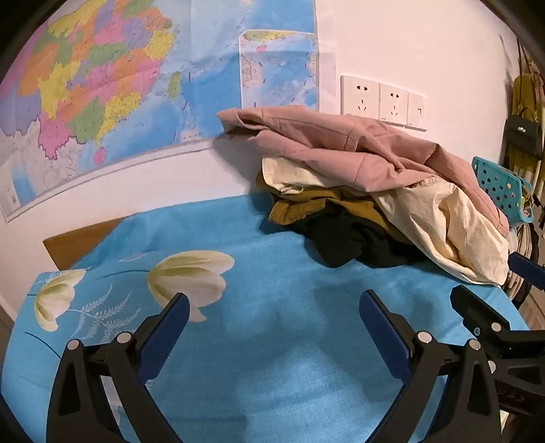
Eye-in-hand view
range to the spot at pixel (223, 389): 5.9 inches
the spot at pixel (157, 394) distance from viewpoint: 5.3 inches
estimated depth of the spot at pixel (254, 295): 9.7 inches
